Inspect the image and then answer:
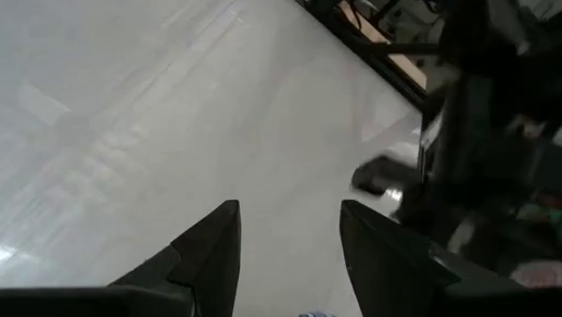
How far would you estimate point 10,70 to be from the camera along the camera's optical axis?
0.365m

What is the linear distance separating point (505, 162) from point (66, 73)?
45.7 centimetres

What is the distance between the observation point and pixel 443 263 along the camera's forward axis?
68mm

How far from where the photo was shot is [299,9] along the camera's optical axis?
80.4cm

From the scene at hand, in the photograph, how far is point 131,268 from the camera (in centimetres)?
35.2

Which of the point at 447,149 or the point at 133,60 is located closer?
the point at 447,149

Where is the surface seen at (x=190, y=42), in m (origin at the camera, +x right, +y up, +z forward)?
(-0.145, 0.184, 0.549)

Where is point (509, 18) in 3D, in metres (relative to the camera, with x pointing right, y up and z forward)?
(0.182, 0.111, 0.290)

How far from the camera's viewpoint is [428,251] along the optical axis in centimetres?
7.3

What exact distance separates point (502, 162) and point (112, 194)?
0.368 meters

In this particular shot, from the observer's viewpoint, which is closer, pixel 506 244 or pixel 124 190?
pixel 506 244

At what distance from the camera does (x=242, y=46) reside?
0.622m

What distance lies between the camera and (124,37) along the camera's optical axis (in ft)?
1.568

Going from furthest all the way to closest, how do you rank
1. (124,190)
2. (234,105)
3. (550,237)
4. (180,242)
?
(234,105) → (124,190) → (550,237) → (180,242)

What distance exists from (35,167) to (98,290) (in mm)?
379

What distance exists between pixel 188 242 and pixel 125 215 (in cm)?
33.7

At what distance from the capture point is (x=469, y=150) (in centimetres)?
27.6

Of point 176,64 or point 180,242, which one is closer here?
point 180,242

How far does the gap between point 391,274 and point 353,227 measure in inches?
0.85

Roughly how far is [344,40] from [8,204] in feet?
2.401

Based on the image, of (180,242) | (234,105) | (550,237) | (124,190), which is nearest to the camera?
(180,242)

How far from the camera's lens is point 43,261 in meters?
0.310

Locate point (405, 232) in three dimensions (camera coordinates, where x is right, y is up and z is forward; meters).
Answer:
(0.029, -0.017, 0.083)
